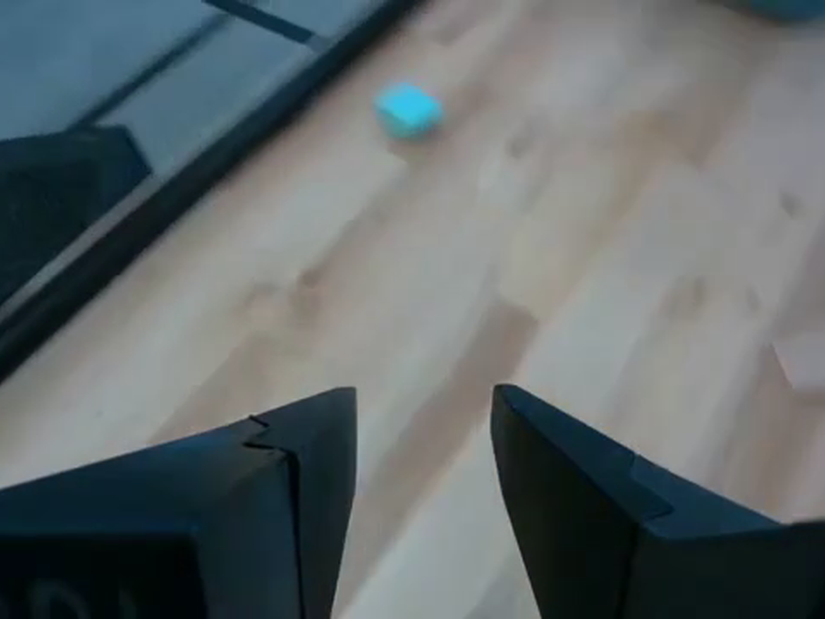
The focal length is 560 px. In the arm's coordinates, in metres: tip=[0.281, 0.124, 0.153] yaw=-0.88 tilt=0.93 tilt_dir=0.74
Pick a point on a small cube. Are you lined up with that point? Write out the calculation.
Small cube: pixel (409, 110)
Spot straight below the gripper: (421, 559)
Error right in the picture ≈ 0.006 m (as if seen from straight overhead; perspective puts the point's pixel left of the landing spot)
Error up in the picture ≈ 0.270 m
Picture right, in the arm's axes = (cos(yaw), sin(yaw)) = (cos(-0.88), sin(-0.88)) = (0.637, -0.771)
Picture up, in the arm's axes = (-sin(yaw), cos(yaw)) = (0.771, 0.637)
Move = error right × picture right + error up × picture up = 0.006 × (0.637, -0.771) + 0.270 × (0.771, 0.637) = (0.212, 0.167) m
New position = tip + move = (0.281, 0.124) + (0.212, 0.167) = (0.493, 0.291) m
Distance to move = √(0.212² + 0.167²) = 0.270 m
Lined up (within 0.02 m)? 0.270 ≥ 0.02, so no
